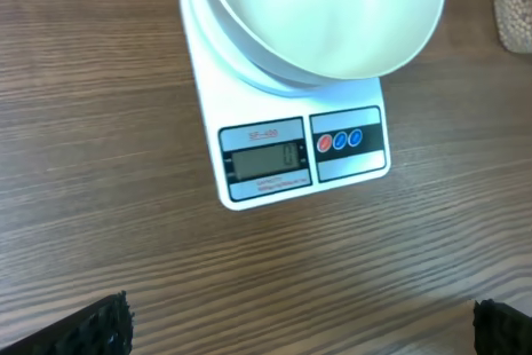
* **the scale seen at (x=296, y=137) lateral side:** Left.
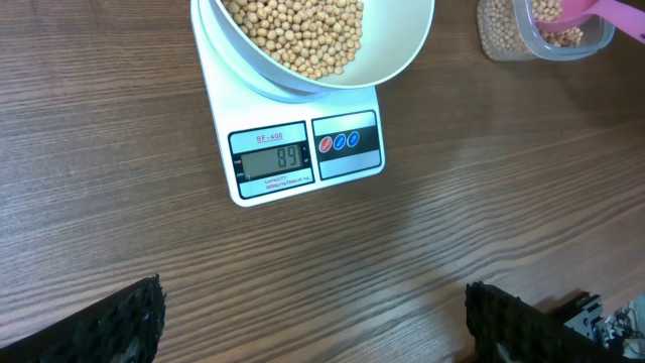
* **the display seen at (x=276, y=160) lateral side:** Left.
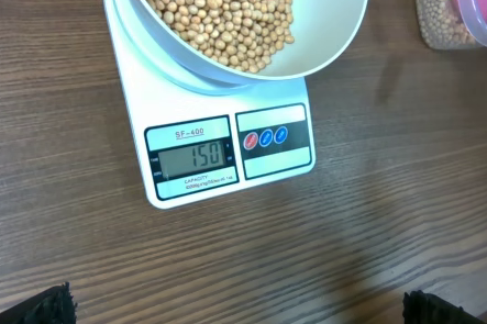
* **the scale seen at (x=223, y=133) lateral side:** Left.
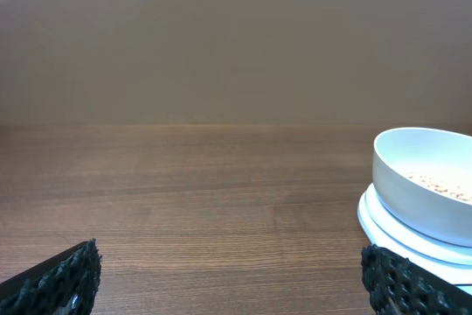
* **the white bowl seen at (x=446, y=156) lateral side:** Right.
